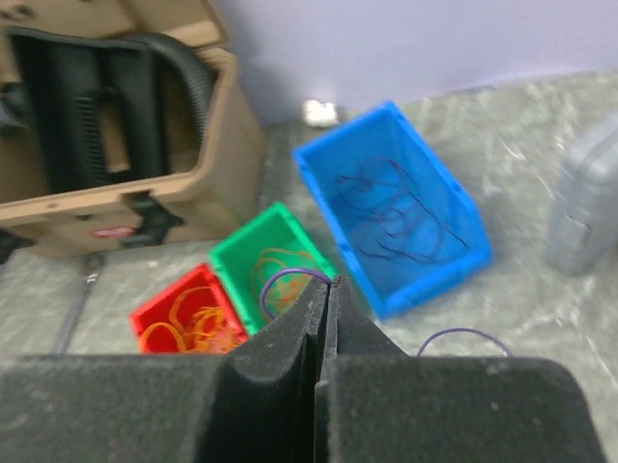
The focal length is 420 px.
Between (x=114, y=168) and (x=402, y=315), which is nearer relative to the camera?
(x=402, y=315)

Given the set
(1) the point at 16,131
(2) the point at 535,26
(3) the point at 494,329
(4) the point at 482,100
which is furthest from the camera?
(1) the point at 16,131

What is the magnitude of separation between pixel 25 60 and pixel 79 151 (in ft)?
0.451

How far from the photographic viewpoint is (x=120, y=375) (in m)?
0.034

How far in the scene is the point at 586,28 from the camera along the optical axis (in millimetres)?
550

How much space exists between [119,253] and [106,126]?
221 millimetres

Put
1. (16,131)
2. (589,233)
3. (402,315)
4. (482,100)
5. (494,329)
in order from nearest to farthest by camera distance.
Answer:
(589,233)
(494,329)
(402,315)
(482,100)
(16,131)

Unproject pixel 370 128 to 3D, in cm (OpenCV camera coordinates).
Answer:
(8.4, -14.0, 56.4)

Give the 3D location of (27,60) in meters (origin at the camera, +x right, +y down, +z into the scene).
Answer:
(-0.381, -0.233, 0.598)

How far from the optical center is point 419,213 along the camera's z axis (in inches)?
22.65

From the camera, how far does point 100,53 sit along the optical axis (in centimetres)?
59.2

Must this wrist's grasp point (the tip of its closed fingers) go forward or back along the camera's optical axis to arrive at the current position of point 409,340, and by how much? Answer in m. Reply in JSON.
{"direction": "forward", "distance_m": 0.352}

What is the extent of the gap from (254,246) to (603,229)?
1.372 feet

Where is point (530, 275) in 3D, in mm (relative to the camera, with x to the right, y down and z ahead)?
(270, 54, 488)

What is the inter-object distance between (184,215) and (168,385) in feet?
1.848

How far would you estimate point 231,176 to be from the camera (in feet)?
1.946

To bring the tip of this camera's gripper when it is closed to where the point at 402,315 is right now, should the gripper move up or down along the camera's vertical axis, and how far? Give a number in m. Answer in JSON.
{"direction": "down", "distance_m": 0.088}

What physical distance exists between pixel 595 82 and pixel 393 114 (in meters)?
0.331

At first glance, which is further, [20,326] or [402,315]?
[20,326]

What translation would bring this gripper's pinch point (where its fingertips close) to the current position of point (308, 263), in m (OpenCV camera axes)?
(-0.007, 0.028, 0.447)

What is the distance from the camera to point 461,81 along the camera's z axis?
2.170 feet

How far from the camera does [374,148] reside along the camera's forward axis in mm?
593

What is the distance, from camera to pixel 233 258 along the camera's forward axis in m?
0.583

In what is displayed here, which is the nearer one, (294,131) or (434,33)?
(434,33)

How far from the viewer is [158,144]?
0.617 m

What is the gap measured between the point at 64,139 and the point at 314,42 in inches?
16.08

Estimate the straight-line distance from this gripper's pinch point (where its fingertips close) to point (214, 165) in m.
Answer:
0.406
